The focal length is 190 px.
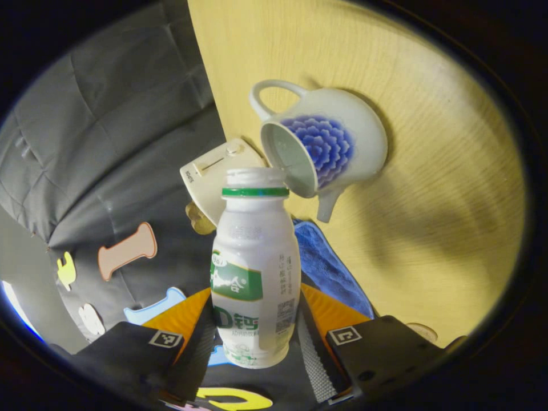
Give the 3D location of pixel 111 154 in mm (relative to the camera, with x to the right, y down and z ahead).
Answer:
(-610, -230, 468)

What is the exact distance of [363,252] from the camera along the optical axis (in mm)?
244

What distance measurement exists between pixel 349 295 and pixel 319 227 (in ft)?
0.579

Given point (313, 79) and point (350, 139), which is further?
point (313, 79)

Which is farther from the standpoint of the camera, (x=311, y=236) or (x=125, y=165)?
(x=125, y=165)

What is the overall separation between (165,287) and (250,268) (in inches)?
20.97

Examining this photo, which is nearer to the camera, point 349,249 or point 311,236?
point 349,249

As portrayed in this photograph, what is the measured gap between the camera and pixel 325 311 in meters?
0.095

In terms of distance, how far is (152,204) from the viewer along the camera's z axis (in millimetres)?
578

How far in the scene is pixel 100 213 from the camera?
52.7 cm

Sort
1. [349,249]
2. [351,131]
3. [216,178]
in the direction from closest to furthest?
[351,131] < [349,249] < [216,178]

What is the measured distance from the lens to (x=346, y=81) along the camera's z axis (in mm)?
100

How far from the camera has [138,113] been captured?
1.401 feet

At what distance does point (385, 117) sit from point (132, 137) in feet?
2.415

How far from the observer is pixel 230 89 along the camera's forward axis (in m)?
0.278

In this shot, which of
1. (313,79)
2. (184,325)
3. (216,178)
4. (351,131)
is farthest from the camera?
(216,178)

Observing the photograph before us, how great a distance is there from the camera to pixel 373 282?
9.95 inches

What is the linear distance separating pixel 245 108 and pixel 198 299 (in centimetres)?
32.8

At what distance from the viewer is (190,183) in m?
0.338

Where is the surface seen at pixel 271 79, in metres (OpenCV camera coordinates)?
(0.002, -0.170, 0.170)

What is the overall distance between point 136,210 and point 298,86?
715mm

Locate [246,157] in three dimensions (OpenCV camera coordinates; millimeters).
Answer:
(-54, -110, 361)

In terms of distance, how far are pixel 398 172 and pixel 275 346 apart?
181 millimetres
